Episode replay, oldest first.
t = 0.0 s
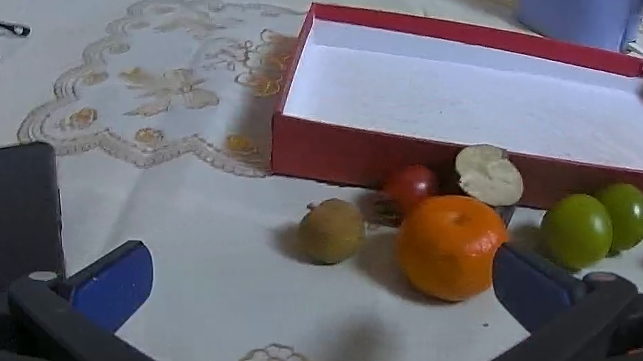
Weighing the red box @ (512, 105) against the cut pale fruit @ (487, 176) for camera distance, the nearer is the cut pale fruit.
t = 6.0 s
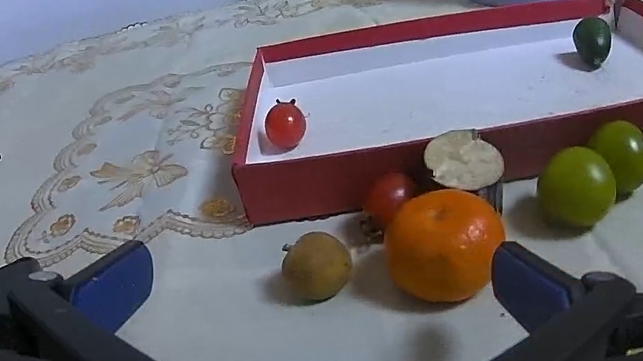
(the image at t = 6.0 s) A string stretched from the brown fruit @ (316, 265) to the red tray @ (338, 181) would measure 5.6 cm.
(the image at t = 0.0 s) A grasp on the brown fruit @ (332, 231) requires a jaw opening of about 2.7 cm.
